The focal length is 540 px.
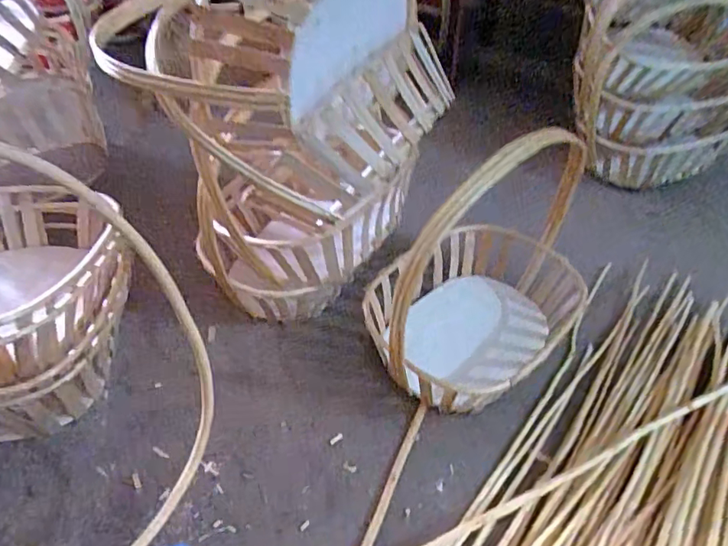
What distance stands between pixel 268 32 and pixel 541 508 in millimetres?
682

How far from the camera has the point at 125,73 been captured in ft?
2.202

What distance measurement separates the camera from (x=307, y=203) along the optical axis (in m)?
0.724

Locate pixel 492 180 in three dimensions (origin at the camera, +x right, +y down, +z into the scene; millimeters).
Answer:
(153, -110, 642)

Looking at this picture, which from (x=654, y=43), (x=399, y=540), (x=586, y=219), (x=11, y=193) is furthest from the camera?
(x=586, y=219)

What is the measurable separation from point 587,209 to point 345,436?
3.135 feet

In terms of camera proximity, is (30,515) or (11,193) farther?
(11,193)

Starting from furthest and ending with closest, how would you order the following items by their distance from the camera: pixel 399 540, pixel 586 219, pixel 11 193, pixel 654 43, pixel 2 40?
1. pixel 586 219
2. pixel 654 43
3. pixel 2 40
4. pixel 11 193
5. pixel 399 540

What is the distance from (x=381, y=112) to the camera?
876mm

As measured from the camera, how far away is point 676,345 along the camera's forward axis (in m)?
0.950

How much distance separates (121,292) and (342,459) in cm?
42.8

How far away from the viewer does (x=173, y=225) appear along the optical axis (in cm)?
146.3

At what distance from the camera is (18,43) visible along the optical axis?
1030mm

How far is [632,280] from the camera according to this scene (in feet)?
3.622

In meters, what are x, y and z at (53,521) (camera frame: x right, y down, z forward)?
(-0.426, 0.341, 0.735)

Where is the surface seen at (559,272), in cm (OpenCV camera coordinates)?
(36.5, -0.1, 100.0)

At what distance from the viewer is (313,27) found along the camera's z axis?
0.688 m

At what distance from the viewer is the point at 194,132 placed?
0.677 meters

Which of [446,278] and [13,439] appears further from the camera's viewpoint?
[446,278]

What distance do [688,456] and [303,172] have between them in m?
0.665

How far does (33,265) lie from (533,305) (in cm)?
89.7

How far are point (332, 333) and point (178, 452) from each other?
30.9 centimetres
